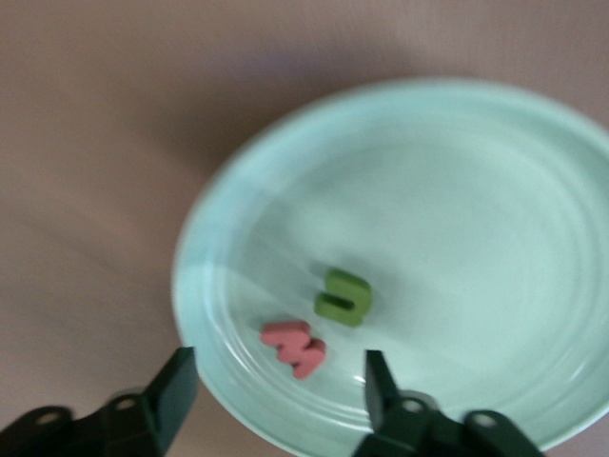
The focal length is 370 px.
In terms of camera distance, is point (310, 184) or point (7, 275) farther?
point (7, 275)

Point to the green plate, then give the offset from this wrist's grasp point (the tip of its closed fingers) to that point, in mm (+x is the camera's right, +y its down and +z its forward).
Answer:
(457, 190), offset (71, -75, -16)

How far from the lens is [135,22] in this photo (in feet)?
0.452

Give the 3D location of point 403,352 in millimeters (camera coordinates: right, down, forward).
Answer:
(49, 62, 185)

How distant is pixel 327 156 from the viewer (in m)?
0.142

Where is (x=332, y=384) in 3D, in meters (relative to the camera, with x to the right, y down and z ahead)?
(0.014, 0.083, 0.197)

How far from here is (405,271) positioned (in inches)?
6.54

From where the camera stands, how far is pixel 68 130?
0.521ft

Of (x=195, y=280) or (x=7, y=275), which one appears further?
(x=7, y=275)

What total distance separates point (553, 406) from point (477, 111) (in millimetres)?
146

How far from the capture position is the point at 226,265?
6.57 inches

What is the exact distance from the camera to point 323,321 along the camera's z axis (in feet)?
0.597

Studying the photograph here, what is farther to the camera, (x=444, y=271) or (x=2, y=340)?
(x=2, y=340)

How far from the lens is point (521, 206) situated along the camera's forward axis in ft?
0.484

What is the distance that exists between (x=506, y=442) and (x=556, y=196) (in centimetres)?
9.5

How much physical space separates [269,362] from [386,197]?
0.349 ft

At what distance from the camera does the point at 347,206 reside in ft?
0.509

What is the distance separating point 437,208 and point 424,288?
0.040 metres
